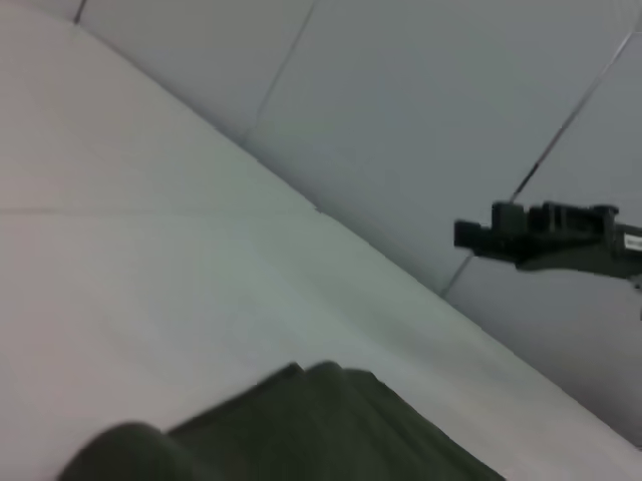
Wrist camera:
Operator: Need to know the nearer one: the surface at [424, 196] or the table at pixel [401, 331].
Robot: The table at pixel [401, 331]
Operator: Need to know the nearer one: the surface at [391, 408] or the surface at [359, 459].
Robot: The surface at [359, 459]
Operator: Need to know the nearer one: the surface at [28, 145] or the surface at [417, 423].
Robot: The surface at [417, 423]
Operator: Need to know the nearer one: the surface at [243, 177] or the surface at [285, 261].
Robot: The surface at [285, 261]
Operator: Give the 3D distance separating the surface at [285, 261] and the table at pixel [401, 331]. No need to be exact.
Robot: About 138 millimeters
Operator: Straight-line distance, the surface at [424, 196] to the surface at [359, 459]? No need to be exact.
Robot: About 562 millimeters
